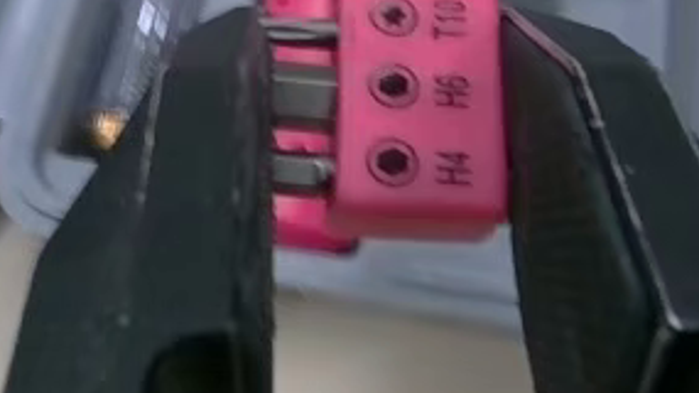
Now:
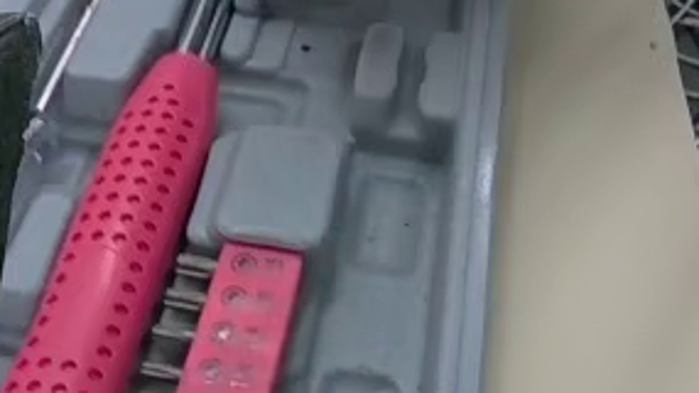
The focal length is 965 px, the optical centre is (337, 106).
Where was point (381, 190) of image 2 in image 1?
out of view
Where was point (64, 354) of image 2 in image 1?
hidden
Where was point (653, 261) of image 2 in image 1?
out of view
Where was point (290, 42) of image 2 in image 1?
out of view
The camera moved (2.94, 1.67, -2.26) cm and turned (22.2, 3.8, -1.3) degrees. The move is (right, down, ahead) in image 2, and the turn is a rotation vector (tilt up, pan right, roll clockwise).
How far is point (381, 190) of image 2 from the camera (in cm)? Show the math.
In image 1: out of view, so can't triangulate
Depth ≈ 21.3 cm
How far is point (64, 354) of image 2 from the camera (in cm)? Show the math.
In image 1: hidden, so can't triangulate
Depth ≈ 16.6 cm
